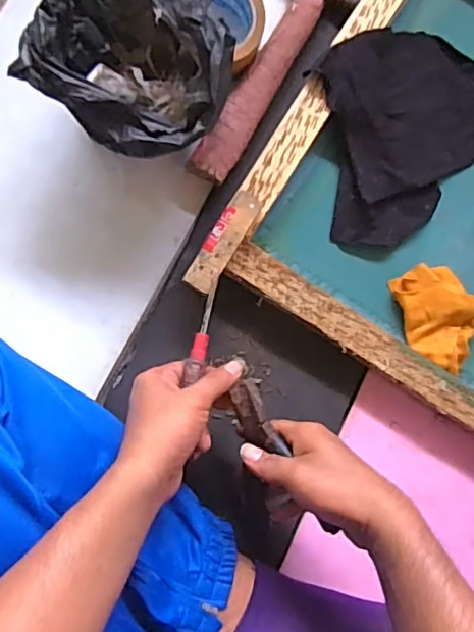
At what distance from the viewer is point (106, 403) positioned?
0.59 meters

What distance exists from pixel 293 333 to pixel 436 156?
0.799ft

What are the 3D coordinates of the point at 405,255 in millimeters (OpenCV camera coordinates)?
(178, -65, 631)

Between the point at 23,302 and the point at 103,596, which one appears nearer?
the point at 103,596

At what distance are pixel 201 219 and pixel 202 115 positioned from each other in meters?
0.13

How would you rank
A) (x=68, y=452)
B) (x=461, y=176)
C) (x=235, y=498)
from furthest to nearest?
1. (x=461, y=176)
2. (x=235, y=498)
3. (x=68, y=452)

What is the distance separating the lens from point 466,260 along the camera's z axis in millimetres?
639

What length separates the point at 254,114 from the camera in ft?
1.98

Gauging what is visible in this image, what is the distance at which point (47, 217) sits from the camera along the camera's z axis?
59.8 centimetres

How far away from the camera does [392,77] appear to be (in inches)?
24.80

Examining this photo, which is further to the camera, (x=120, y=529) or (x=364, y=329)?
(x=364, y=329)

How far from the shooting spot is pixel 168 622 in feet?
1.65

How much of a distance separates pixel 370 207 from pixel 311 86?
0.448 feet

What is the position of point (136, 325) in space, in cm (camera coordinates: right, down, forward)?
(-10.0, 0.9, 60.7)

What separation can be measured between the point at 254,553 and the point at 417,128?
45.8cm

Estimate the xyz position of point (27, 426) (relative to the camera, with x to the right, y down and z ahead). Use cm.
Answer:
(-16.1, 8.4, 47.3)

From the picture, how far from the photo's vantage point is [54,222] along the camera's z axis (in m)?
0.60

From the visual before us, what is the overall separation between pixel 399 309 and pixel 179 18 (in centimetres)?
34.5

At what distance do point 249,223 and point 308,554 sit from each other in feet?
1.06

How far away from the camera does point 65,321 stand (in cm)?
59.6

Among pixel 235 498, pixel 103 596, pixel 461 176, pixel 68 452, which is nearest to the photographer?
pixel 103 596

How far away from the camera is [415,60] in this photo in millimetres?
637

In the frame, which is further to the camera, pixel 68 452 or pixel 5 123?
pixel 5 123
